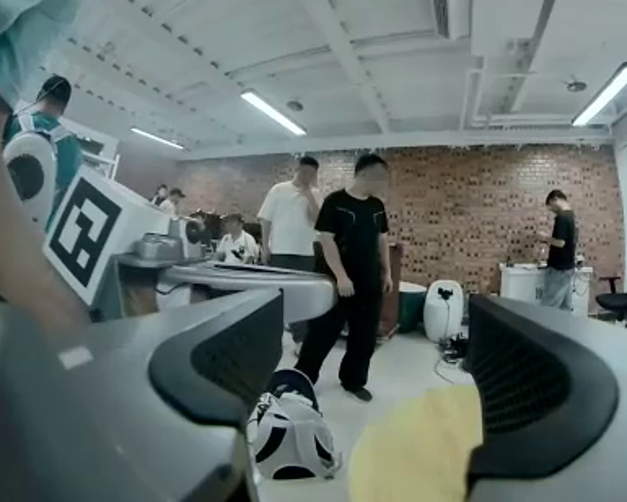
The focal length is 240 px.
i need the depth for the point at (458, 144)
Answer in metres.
Around 2.77 m.

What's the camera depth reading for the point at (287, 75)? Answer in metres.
About 2.55 m.

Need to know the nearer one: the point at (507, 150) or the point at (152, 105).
Going with the point at (507, 150).

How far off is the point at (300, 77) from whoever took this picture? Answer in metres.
Roughly 2.55 m from the viewpoint.

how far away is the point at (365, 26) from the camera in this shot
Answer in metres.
Roughly 1.54 m.

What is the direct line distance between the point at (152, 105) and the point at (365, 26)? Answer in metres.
The distance is about 4.04 m.

